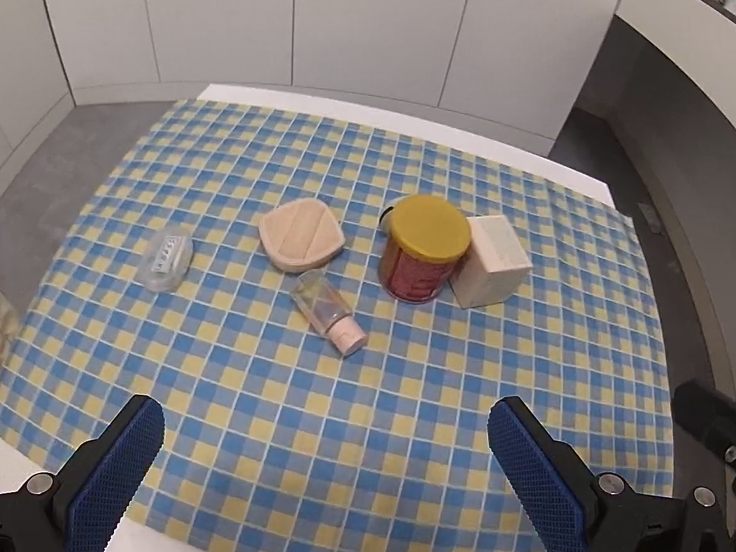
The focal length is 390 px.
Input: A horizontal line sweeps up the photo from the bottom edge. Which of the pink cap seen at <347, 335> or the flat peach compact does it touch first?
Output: the pink cap
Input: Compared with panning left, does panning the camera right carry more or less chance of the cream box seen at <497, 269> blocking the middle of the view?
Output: more
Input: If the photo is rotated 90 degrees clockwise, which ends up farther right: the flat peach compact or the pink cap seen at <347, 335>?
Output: the flat peach compact
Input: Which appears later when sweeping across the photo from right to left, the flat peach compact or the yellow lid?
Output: the flat peach compact
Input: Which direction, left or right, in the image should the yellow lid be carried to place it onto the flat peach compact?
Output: left
